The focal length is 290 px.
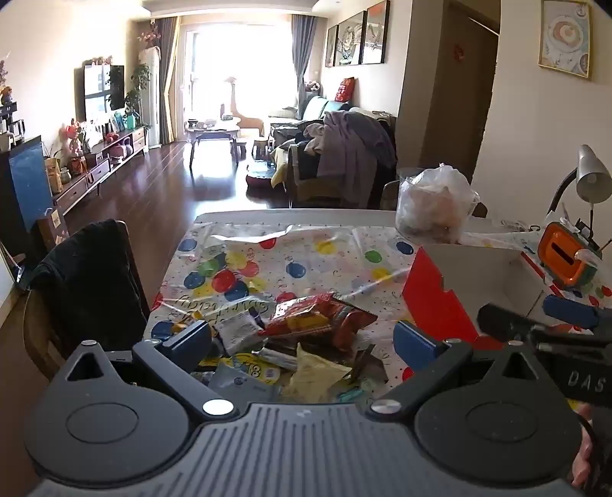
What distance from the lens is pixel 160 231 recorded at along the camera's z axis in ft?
6.94

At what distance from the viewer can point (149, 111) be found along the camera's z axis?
3.65 m

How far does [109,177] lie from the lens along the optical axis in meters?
2.97

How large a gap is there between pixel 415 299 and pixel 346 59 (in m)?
3.54

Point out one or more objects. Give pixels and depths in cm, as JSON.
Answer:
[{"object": "crinkly red-and-yellow snack packets", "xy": [319, 321], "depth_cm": 35.2}]

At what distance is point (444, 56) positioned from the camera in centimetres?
179.4

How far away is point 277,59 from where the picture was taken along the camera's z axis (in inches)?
152.82

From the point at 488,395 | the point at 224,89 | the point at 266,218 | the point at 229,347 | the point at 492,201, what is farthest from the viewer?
the point at 224,89

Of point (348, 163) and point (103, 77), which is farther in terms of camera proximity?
point (103, 77)

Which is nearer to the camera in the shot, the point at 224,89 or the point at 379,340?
the point at 379,340

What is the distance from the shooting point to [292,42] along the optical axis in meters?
3.67

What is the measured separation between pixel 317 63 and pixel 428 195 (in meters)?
4.56

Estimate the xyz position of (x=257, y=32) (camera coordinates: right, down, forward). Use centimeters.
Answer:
(-74.0, -360.1, 356.4)

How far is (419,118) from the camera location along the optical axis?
6.812 ft

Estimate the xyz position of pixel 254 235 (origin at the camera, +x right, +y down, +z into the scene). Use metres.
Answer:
(-0.111, -0.044, 0.644)

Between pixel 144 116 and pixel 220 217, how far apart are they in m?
4.29

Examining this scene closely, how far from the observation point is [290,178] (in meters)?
2.18

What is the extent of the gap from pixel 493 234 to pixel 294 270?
0.69 metres
